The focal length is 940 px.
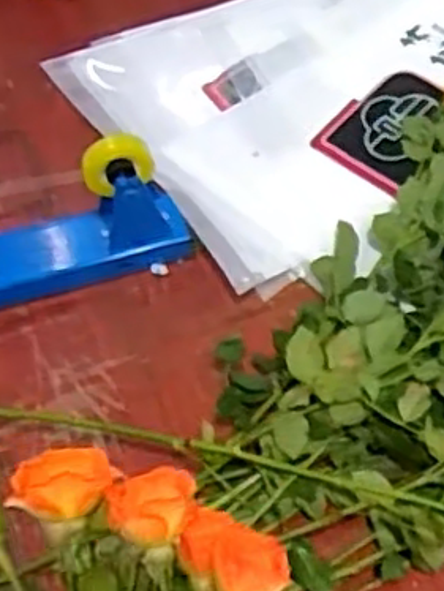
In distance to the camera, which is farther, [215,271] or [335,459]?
[215,271]

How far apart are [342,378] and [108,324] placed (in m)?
0.242

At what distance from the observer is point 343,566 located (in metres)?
0.686

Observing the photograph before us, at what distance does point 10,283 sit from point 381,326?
1.093ft

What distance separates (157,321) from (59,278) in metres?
0.096

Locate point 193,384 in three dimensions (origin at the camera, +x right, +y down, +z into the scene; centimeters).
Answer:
(-2.5, 7.8, 83.7)

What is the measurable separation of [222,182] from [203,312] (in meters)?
0.144

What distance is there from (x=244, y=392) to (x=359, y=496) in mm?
125

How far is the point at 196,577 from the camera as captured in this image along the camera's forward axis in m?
0.302

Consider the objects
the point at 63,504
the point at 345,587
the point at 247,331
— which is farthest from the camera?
the point at 247,331

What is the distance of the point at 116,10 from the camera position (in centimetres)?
108.3

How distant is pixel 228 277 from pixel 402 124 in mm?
240

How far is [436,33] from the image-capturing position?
973mm

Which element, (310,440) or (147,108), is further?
(147,108)

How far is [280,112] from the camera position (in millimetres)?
944

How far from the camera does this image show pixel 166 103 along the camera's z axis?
1.000 metres

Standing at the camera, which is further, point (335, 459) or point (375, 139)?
point (375, 139)

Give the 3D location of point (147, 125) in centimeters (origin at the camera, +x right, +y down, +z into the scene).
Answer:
(-7.7, -17.7, 98.3)

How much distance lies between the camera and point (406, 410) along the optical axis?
2.256 ft

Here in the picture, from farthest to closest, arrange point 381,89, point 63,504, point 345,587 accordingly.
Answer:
point 381,89 > point 345,587 > point 63,504

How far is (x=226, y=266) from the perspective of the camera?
2.792ft

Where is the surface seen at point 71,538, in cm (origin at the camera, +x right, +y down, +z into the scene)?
(-4.7, 7.6, 30.1)

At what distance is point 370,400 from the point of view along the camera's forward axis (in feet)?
2.294
